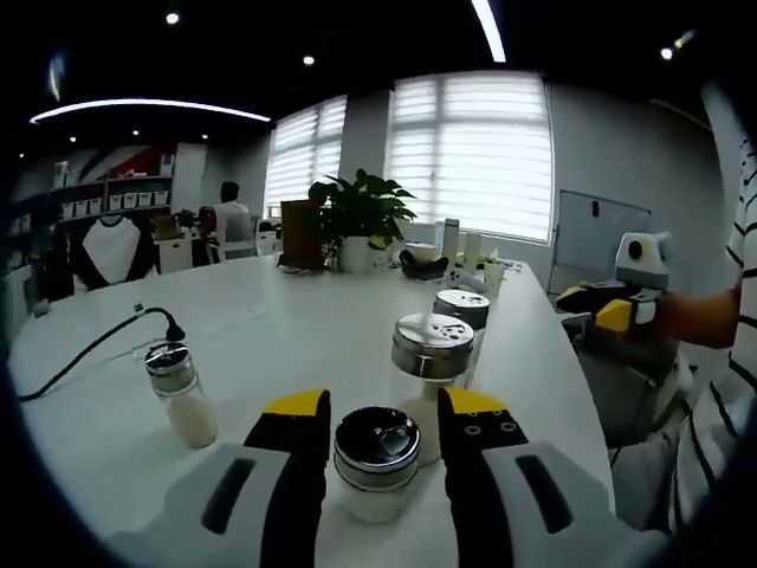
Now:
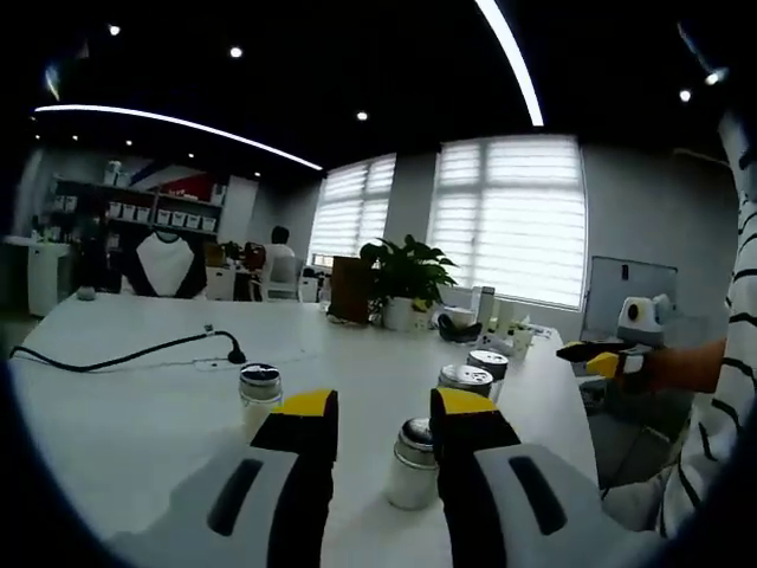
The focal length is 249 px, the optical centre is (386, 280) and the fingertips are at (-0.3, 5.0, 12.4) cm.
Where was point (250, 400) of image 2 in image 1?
[164, 395]
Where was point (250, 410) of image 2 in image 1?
[171, 404]
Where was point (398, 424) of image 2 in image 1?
[363, 387]
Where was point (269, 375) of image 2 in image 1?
[176, 358]
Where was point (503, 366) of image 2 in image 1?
[482, 310]
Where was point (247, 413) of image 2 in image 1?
[169, 409]
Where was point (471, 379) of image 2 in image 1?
[443, 336]
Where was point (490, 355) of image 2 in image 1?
[464, 296]
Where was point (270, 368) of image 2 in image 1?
[180, 348]
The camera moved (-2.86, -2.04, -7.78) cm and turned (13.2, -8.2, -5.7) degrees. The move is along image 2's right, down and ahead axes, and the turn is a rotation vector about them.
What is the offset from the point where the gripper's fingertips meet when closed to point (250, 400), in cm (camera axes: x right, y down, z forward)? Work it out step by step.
Match in image 1: (164, 395)
Lens distortion: too large to triangulate
Depth by eye ≈ 19.6 cm
Right of the camera ≈ -13.3 cm
Down from the camera ≈ 11.7 cm
Offset = (right, down, depth) − fingertips = (-13.3, 11.7, 19.6) − (-0.3, 5.0, 12.4) = (-13.0, 6.7, 7.2) cm
Would the fingertips close on that exact spot? no
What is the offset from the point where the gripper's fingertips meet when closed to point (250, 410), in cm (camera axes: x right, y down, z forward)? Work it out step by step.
Match in image 1: (171, 404)
Lens distortion: too large to triangulate
Depth by eye ≈ 19.7 cm
Right of the camera ≈ -13.7 cm
Down from the camera ≈ 12.9 cm
Offset = (right, down, depth) − fingertips = (-13.7, 12.9, 19.7) − (-0.3, 5.0, 12.4) = (-13.4, 7.9, 7.3) cm
Would the fingertips close on that exact spot? no
